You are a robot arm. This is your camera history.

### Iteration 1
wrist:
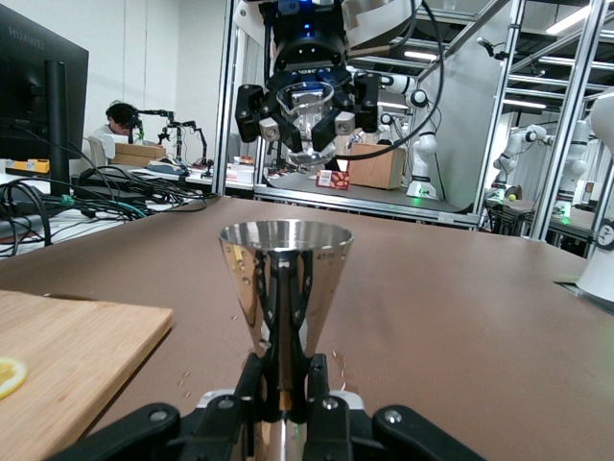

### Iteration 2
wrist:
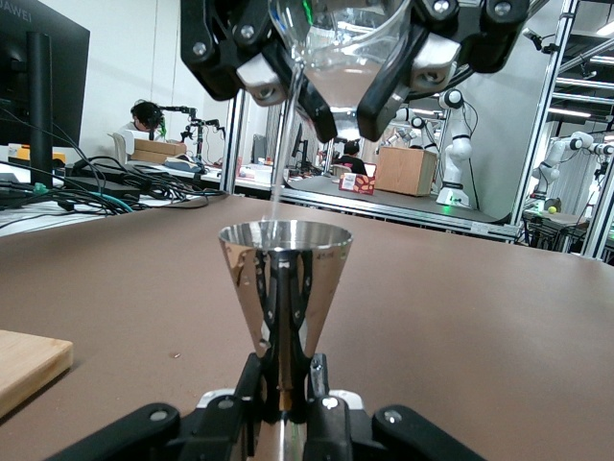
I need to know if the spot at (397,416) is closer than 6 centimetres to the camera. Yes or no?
no
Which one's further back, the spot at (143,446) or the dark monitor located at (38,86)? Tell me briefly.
The dark monitor located at (38,86), I'd say.
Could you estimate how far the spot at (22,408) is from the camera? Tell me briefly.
Somewhere near 21.8 centimetres.
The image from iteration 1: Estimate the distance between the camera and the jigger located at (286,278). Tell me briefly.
The camera is 11.1 centimetres from the jigger located at (286,278).
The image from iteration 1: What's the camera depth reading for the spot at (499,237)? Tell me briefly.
131.6 centimetres.
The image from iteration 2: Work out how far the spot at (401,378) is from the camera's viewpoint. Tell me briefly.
31.4 centimetres, roughly.
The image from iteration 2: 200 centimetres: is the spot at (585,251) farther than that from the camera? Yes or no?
no
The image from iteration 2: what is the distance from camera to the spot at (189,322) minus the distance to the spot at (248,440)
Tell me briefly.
The spot at (189,322) is farther by 23.1 centimetres.
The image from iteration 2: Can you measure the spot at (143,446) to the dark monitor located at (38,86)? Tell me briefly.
Somewhere around 92.1 centimetres.
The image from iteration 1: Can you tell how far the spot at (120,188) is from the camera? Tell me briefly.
About 109.1 centimetres.
